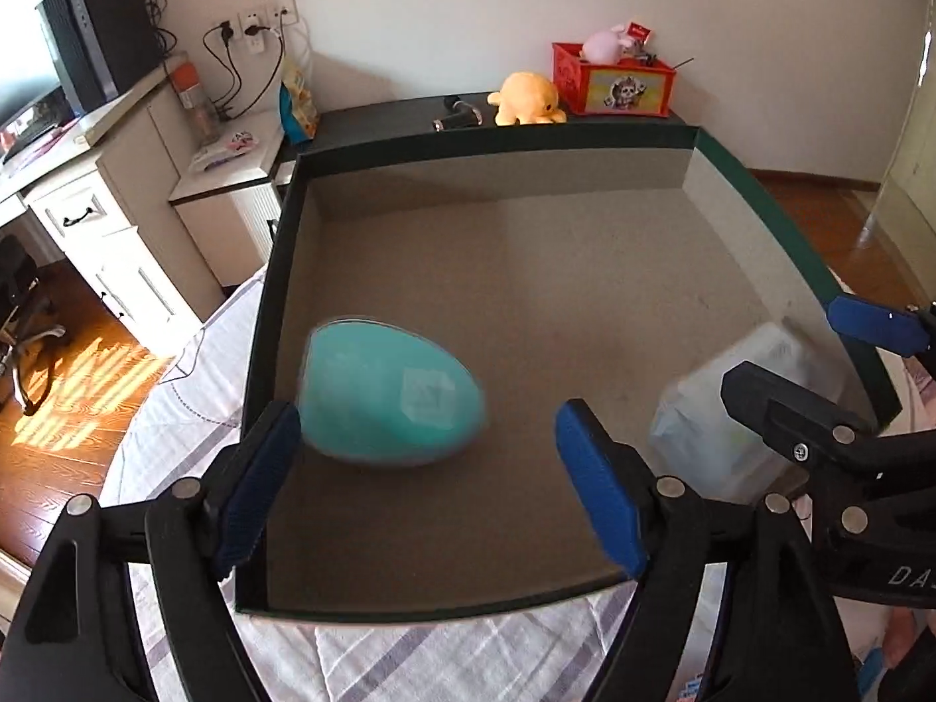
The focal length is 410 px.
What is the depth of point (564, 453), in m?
0.100
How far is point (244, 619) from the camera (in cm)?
11.8
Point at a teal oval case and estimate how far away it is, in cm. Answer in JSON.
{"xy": [380, 397], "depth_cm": 12.3}
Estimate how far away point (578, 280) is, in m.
0.217
